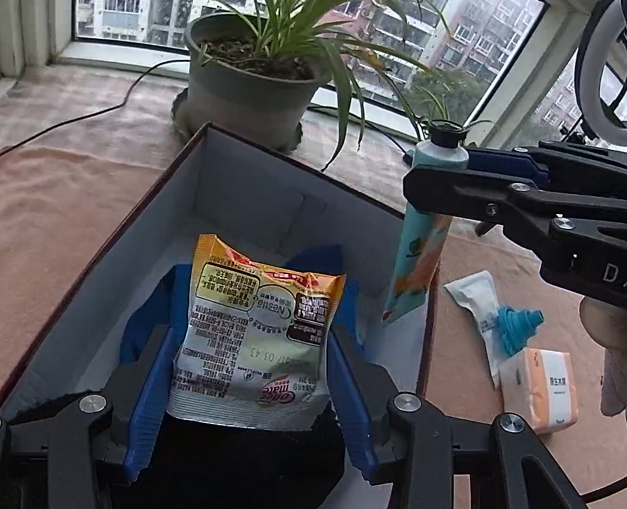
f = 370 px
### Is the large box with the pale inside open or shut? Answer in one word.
Open

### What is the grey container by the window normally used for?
Holding a growing plant

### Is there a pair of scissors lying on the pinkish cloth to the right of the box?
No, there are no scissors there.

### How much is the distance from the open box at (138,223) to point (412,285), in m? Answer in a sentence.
My estimate is 0.153 m.

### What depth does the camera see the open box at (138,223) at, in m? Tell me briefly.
Roughly 0.188 m from the viewpoint.

